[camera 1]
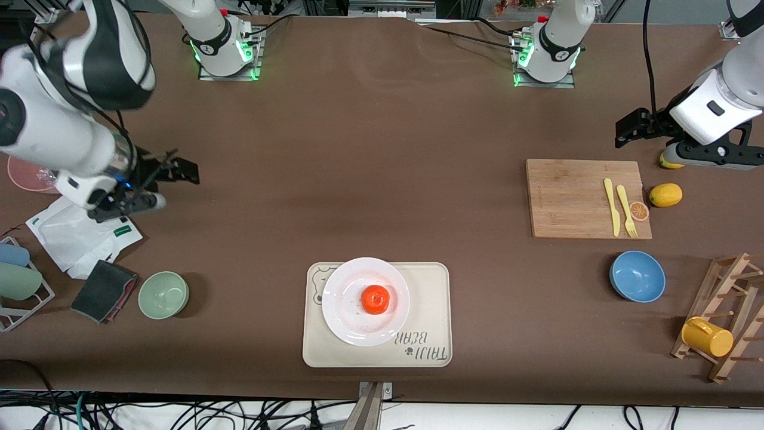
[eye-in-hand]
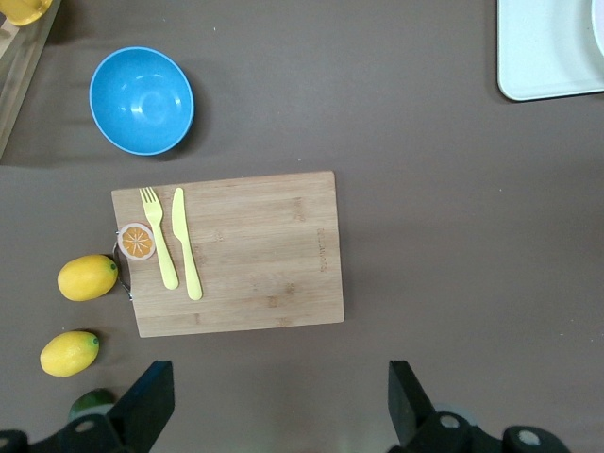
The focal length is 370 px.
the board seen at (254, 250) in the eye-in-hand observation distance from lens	55.7 centimetres.
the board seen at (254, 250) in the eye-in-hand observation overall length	34.4 centimetres.
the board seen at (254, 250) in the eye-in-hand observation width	24.0 centimetres.
